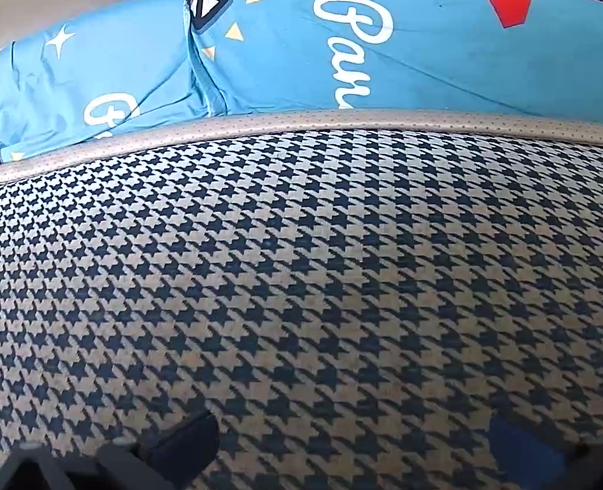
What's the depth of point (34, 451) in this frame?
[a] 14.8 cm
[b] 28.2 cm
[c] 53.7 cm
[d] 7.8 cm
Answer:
[d] 7.8 cm
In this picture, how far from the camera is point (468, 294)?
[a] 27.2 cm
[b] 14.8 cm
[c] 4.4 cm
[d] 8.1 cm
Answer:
[a] 27.2 cm
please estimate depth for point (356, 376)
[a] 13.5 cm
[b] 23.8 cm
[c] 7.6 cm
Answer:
[b] 23.8 cm
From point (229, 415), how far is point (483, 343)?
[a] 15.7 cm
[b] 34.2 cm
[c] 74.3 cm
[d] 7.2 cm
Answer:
[a] 15.7 cm
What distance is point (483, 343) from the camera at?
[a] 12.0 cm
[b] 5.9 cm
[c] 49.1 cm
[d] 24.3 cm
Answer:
[d] 24.3 cm
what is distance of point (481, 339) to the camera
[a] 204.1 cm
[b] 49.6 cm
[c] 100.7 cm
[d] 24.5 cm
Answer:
[d] 24.5 cm
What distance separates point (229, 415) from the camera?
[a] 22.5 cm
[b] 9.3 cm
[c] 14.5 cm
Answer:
[a] 22.5 cm
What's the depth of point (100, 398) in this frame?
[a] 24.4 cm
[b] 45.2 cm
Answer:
[a] 24.4 cm
